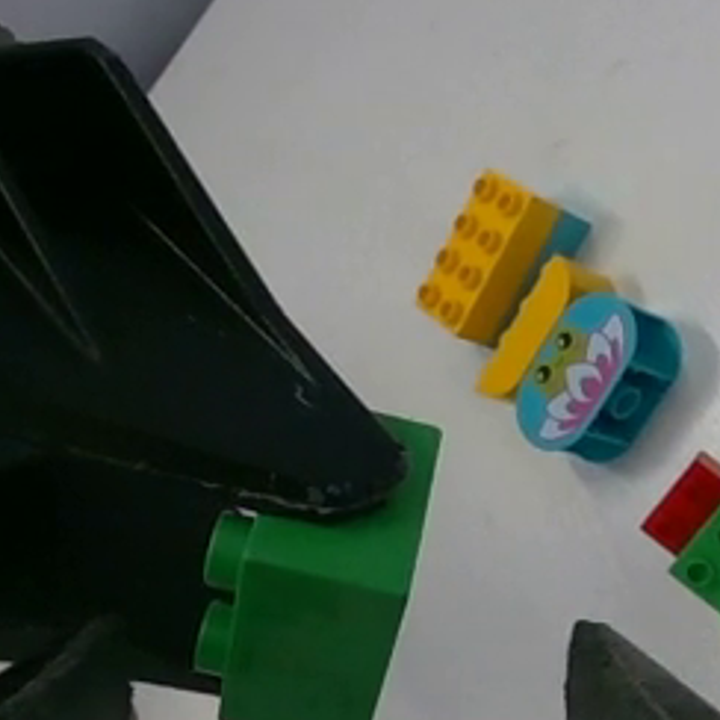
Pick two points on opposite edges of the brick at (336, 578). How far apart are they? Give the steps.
Real size ~ 2.4 cm
Opposite edges: (207, 546), (407, 596)
Size in the image = sqrt((407 - 207)**2 + (596 - 546)**2) = 206 px
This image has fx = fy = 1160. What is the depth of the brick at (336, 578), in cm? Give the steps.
Depth = focal length * real size / size in the image = 1160 * 2.4 / 206 = 13.5 cm
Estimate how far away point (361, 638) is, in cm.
13.3
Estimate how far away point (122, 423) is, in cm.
13.0
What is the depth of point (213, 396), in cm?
13.7
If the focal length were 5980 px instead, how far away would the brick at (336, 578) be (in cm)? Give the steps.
Depth = focal length * real size / size in the image = 5980 * 2.4 / 206 = 69.7 cm
